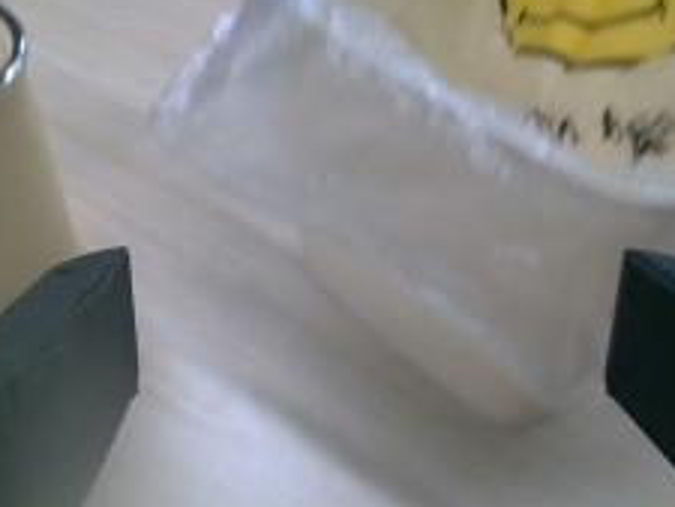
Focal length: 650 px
The estimated depth of the point at 472,166 from the camera is eight inches.
The camera is separated from the point at 13,265 by nine inches.
Looking through the camera, the point at 292,391 is about eleven inches away.
The camera sees the point at 163,400 at a depth of eleven inches.
Between the point at 40,160 and the point at 187,22, the lens is nearest to the point at 40,160.
The camera is separated from the point at 640,124 by twelve inches.
The real-world distance between the point at 163,400 and the point at 187,22 is approximately twelve inches.
Taking depth into account, the point at 640,124 and the point at 472,166 are six inches apart.
